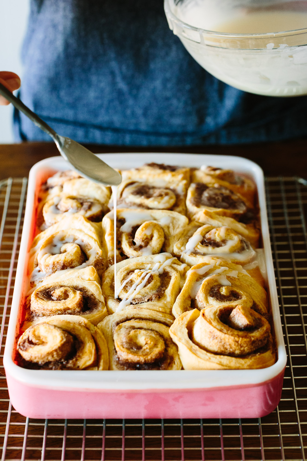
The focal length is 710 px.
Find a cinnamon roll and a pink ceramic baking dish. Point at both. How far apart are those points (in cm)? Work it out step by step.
Cinnamon roll: at (223, 338), depth ~ 55.9 cm
Pink ceramic baking dish: at (141, 384), depth ~ 54.3 cm
Gap across the image ~ 7.2 cm
Depth gap = 55.9 - 54.3 = 1.6 cm
Total distance = sqrt(gap across the image**2 + depth gap**2) = sqrt(7.2**2 + 1.6**2) = 7.4 cm
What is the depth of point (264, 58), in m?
0.614
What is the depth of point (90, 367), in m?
0.563
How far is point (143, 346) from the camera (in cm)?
57.2
